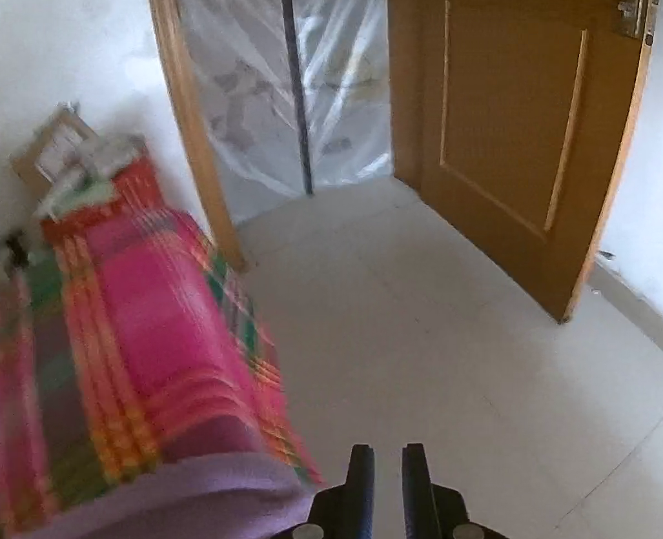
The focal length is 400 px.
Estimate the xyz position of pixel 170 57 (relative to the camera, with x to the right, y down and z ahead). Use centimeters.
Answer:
(-44.1, -58.6, 89.4)

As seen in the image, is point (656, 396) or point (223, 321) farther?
point (656, 396)

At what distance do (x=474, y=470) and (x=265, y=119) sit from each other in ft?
4.35

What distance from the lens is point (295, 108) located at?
56.72 inches

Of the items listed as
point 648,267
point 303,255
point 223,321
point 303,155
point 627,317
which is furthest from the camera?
point 303,155

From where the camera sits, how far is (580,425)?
75.0cm

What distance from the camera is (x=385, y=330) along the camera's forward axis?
1.05 metres

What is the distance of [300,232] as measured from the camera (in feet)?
4.79

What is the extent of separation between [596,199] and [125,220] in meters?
0.91

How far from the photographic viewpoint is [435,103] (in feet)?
4.13

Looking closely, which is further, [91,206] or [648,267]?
[648,267]

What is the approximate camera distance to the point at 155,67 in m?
0.90

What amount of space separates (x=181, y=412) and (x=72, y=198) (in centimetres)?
81.6

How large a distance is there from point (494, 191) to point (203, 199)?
0.88 metres

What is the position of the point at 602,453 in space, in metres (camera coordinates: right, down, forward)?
(0.625, 0.403, 0.684)

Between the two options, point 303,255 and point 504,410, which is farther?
point 303,255

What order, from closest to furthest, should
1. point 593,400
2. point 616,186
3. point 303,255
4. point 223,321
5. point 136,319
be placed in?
point 136,319
point 223,321
point 616,186
point 593,400
point 303,255

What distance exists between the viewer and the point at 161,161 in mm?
1044

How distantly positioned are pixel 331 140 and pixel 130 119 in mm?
858

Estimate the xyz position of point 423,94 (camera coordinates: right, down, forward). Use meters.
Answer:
(0.300, -0.643, 1.306)

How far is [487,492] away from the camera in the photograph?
2.224ft

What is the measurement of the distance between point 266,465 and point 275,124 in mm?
1467

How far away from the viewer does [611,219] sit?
0.95 m
